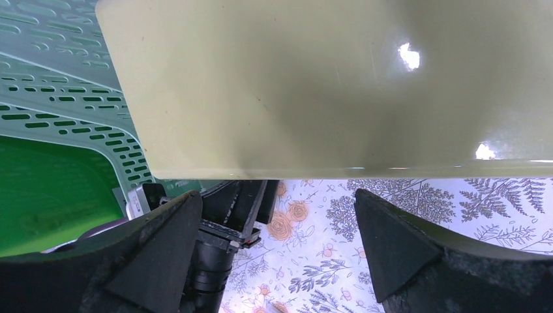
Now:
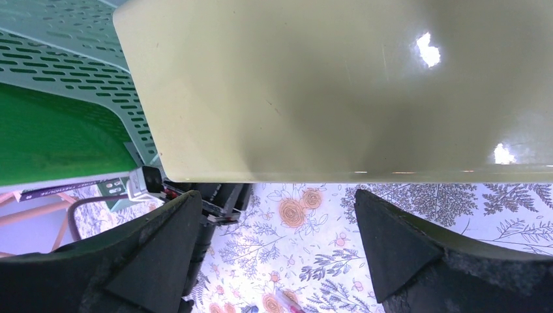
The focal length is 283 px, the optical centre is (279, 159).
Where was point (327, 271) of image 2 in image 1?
[315, 282]
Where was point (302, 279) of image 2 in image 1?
[291, 291]
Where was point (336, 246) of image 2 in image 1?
[324, 256]
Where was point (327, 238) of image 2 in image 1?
[315, 250]
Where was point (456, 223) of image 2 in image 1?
hidden
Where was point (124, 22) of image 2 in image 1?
moved
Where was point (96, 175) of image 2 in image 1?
moved
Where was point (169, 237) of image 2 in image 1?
on the gripper
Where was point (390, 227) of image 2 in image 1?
on the gripper
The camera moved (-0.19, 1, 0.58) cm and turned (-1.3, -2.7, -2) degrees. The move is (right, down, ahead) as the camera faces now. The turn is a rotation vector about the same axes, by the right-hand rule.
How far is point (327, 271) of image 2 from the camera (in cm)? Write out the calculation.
Same point in image 1: (315, 282)
Lens distortion: small
Corrected for the turn = (315, 282) rotated by (1.3, 2.7, 2) degrees = (324, 277)
Shift in y = 277 − 271 = 6 px, too small to triangulate
Depth by eye ≈ 39.1 cm
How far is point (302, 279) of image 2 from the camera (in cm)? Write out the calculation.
Same point in image 1: (291, 291)
Lens distortion: small
Corrected for the turn = (291, 291) rotated by (1.3, 2.7, 2) degrees = (300, 284)
Shift in y = 284 − 279 = 5 px, too small to triangulate
Depth by eye ≈ 41.5 cm
